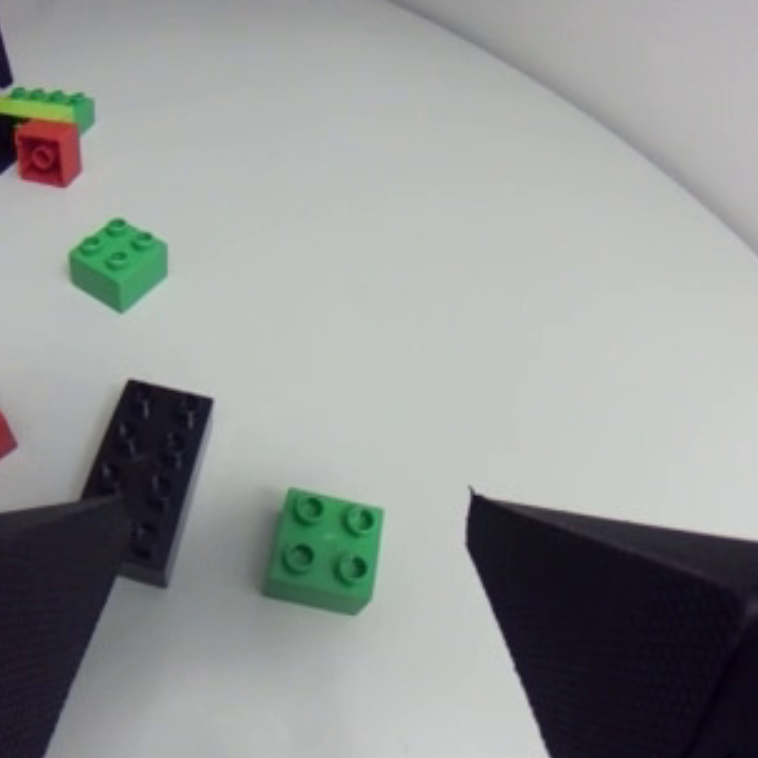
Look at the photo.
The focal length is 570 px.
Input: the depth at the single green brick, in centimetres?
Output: 16.6 cm or so.
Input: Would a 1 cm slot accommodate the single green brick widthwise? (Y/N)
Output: N
